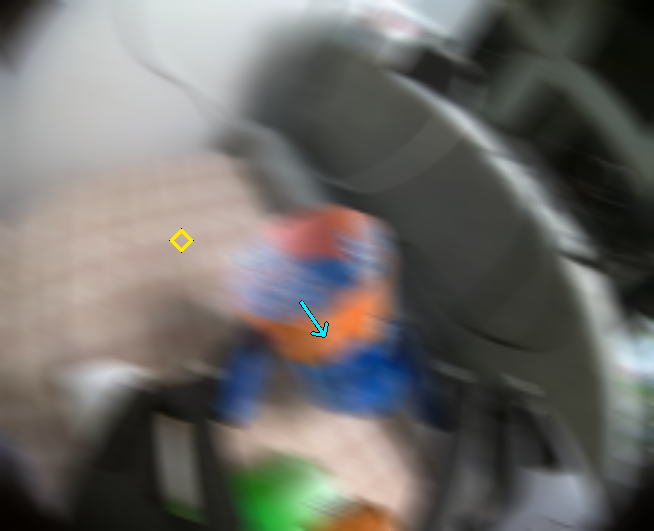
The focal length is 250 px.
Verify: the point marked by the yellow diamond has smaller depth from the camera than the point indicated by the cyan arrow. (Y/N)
N
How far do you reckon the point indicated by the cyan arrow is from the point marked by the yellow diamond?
21.3 cm
